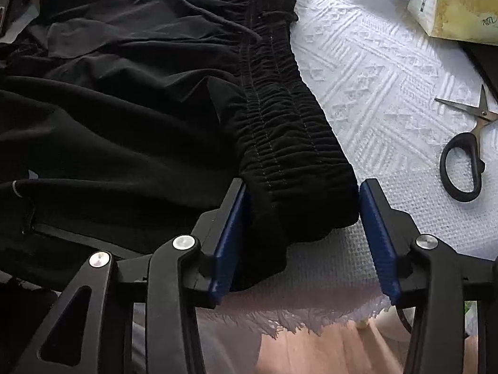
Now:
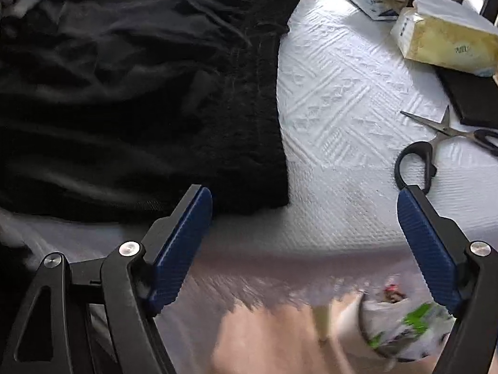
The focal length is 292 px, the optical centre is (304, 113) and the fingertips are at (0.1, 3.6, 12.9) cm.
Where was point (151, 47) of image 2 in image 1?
[150, 58]
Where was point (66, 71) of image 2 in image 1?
[65, 98]
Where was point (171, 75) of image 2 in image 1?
[179, 87]
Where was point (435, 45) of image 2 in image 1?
[460, 19]
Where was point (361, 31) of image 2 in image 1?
[375, 11]
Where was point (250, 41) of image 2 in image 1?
[259, 34]
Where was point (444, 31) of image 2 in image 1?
[468, 3]
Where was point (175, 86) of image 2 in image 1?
[188, 99]
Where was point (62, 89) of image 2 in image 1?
[62, 119]
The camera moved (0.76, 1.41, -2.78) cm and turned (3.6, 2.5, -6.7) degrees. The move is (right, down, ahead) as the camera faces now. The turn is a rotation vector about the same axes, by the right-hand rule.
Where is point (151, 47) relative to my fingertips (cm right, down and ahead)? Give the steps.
In image 1: (150, 58)
Lens distortion: too large to triangulate
Estimated depth ≈ 24.2 cm
Right of the camera ≈ -14.4 cm
Down from the camera ≈ -6.3 cm
Offset = (right, down, depth) - fingertips = (-14.4, -6.3, 24.2) - (0.1, 3.6, 12.9) = (-14.5, -9.9, 11.3) cm
If I closed now, would that point be between the fingertips? no
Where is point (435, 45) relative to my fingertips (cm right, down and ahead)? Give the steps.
In image 1: (460, 19)
Lens distortion: too large to triangulate
Estimated depth ≈ 25.4 cm
Right of the camera ≈ 12.5 cm
Down from the camera ≈ -6.5 cm
Offset = (right, down, depth) - fingertips = (12.5, -6.5, 25.4) - (0.1, 3.6, 12.9) = (12.4, -10.1, 12.5) cm
If I closed now, would that point be between the fingertips? no
